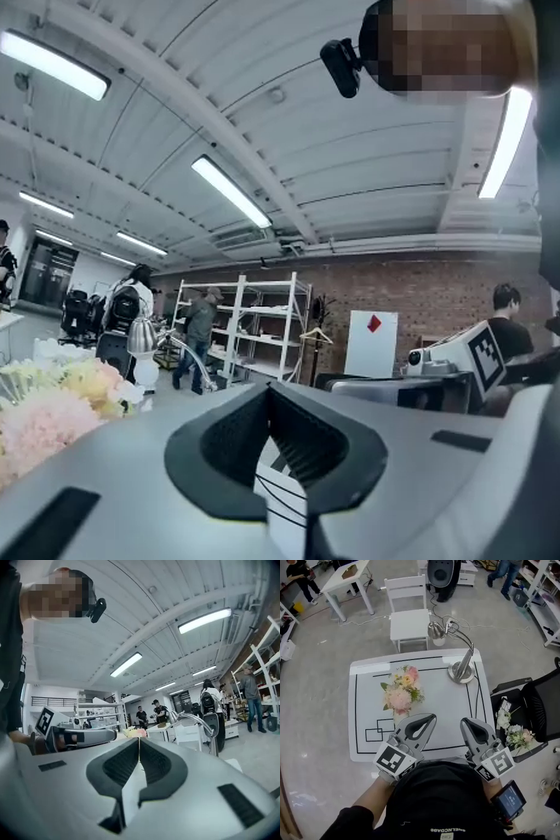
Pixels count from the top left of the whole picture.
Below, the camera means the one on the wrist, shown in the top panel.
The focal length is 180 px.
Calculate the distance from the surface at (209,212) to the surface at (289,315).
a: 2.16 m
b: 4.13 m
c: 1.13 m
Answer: a
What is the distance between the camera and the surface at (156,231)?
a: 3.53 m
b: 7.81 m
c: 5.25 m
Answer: a
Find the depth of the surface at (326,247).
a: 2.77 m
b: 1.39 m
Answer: a
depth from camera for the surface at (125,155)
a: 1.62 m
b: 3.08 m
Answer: a
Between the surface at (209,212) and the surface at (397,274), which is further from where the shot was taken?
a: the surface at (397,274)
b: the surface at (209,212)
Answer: b
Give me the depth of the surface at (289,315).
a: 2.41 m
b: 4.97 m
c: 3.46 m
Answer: a
